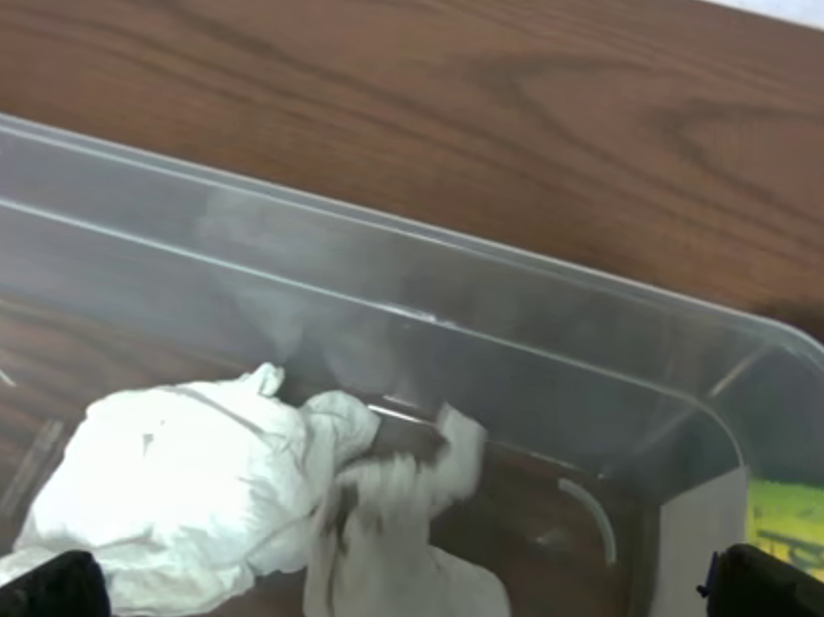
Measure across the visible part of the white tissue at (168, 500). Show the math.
Real size ≈ 6.8 cm
Opposite edges: (147, 391), (190, 614)
Apparent size = sqrt((190 - 147)^2 + (614 - 391)^2) = 227 px
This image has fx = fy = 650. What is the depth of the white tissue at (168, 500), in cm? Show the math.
Distance from the camera = focal length * real size / apparent size = 650 * 6.8 / 227 = 19.5 cm
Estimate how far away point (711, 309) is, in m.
0.143
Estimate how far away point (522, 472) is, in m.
0.221
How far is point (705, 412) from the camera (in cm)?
16.6
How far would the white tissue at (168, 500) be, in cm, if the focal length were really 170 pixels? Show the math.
Distance from the camera = focal length * real size / apparent size = 170 * 6.8 / 227 = 5.1 cm
